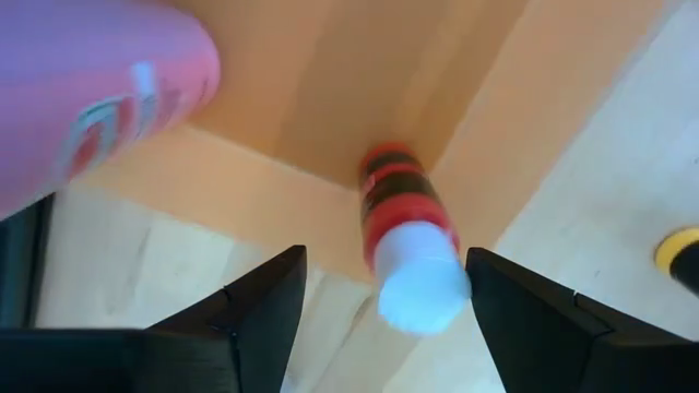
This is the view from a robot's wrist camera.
Where's the pink bottle relative to the claw, left or right? Reply in plain English.
=> Left, that's it.
